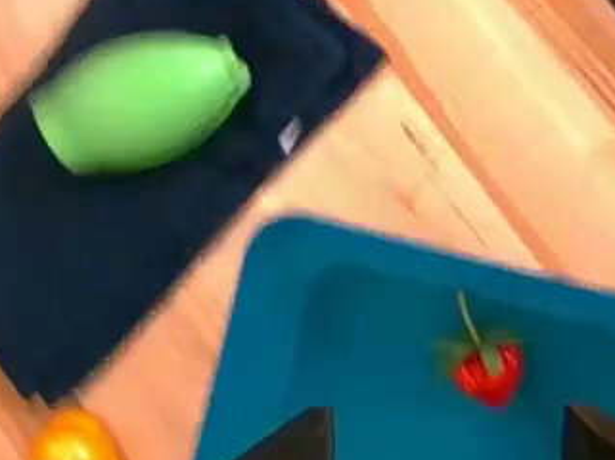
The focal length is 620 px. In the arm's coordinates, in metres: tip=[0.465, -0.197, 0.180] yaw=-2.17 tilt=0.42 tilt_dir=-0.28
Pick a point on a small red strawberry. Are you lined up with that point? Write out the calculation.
Small red strawberry: pixel (487, 368)
Going straight down, the gripper lands at: (474, 382)
Error right in the picture ~ 0.006 m
Error up in the picture ~ 0.005 m
Picture right, in the arm's axes = (cos(yaw), sin(yaw)) = (cos(-2.17), sin(-2.17)) = (-0.564, -0.826)
Picture up, in the arm's axes = (-sin(yaw), cos(yaw)) = (0.826, -0.564)
Move = error right * picture right + error up * picture up = 0.006 * (-0.564, -0.826) + 0.005 * (0.826, -0.564) = (0.001, -0.008) m
Goal = tip + move = (0.465, -0.197) + (0.001, -0.008) = (0.466, -0.205) m
Distance to move = sqrt(0.001**2 + (-0.008)**2) = 0.008 m
Lined up (within 0.02 m)? 0.008 < 0.02, so yes
